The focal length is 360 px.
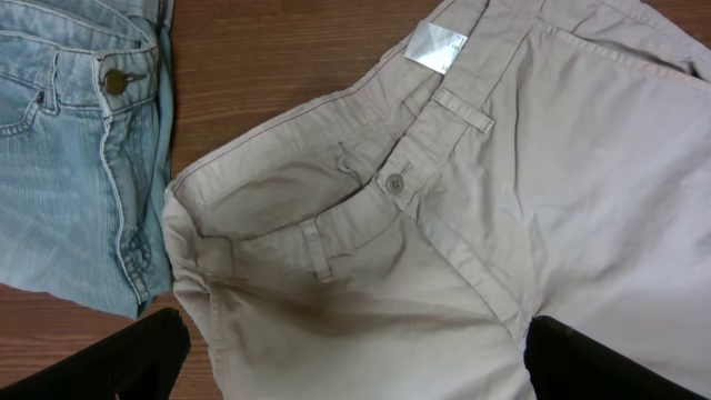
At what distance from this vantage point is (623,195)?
0.312 metres

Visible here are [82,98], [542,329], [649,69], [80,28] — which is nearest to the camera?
[542,329]

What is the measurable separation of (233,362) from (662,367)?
0.384 meters

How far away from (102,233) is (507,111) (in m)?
0.352

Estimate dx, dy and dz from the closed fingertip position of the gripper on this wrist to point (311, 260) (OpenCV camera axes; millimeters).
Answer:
(-40, 21, 234)

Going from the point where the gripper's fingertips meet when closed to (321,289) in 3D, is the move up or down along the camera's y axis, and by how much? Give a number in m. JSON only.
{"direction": "down", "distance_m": 0.047}

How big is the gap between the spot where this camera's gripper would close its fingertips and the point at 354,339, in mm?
254

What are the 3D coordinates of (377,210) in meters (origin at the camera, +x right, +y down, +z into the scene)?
(0.018, 0.009, 0.324)

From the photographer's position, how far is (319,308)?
13.04 inches

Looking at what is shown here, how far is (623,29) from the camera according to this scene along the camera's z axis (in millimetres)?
305

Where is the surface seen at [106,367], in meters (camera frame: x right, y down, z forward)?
(-0.047, 0.031, 0.066)

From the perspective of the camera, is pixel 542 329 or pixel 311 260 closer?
pixel 542 329

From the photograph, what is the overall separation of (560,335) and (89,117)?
0.309 metres

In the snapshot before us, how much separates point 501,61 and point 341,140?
0.509 ft

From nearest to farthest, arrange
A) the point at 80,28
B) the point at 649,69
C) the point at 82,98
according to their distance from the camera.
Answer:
the point at 82,98 < the point at 80,28 < the point at 649,69

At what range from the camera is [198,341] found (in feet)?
1.111

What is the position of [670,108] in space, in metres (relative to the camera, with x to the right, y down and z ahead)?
(0.266, -0.078, 0.303)

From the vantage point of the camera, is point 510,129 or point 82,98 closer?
point 82,98

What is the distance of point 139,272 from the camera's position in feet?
0.947

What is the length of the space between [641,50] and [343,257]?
313 mm

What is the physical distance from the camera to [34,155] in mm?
280

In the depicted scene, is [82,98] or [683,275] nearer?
[82,98]

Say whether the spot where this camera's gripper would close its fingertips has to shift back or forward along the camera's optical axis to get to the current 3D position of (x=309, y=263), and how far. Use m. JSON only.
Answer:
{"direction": "forward", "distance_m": 0.234}

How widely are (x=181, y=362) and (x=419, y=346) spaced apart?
0.270 meters

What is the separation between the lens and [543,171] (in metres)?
0.315

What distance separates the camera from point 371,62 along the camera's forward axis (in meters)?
0.317

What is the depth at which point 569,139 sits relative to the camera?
31.2 centimetres
